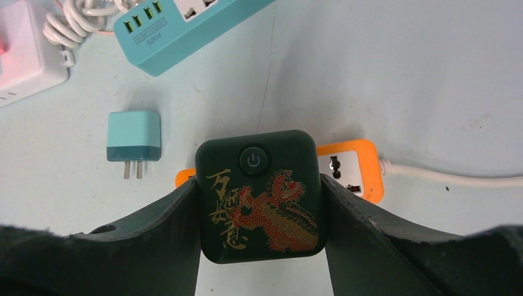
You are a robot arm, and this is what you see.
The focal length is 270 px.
**Question:** I need the width of the dark green cube located at (260,200).
**Answer:** Approx. 5.3 centimetres

